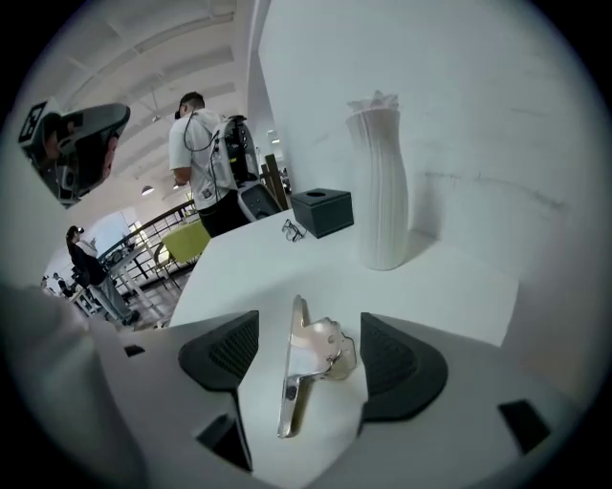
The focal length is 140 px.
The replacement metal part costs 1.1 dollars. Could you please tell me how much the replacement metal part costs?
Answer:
The replacement metal part costs 1.1 dollars.
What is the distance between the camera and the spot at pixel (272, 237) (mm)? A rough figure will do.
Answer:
roughly 464 mm
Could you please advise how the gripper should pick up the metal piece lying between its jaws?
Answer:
Please close the jaws gently around its middle and lift it slowly so that it doesn't slip.
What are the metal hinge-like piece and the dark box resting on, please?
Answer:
A white tabletop.
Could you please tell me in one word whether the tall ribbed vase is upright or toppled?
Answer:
Upright
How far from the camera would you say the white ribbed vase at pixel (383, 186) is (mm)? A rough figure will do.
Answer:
roughly 173 mm
